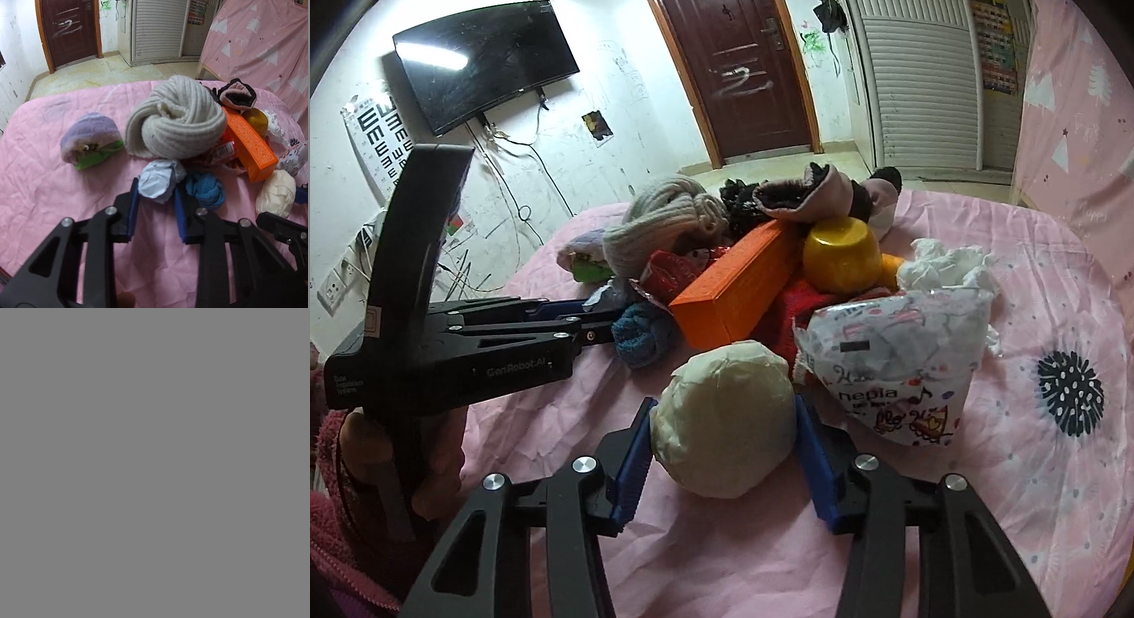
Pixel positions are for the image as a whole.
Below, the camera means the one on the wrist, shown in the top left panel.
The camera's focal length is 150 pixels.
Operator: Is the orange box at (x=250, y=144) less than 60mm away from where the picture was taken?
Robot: No
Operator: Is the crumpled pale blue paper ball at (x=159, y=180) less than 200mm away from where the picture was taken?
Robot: Yes
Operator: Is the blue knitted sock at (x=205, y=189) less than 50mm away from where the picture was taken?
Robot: No
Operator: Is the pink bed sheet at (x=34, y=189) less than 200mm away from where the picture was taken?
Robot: Yes
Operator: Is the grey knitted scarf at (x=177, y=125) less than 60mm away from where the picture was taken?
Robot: No
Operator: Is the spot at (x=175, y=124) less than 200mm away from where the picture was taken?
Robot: Yes
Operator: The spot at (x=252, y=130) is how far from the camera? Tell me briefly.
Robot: From the lens, the spot at (x=252, y=130) is about 119mm away.
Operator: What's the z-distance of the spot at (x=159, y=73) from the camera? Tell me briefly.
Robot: In this image, the depth of the spot at (x=159, y=73) is roughly 1619mm.
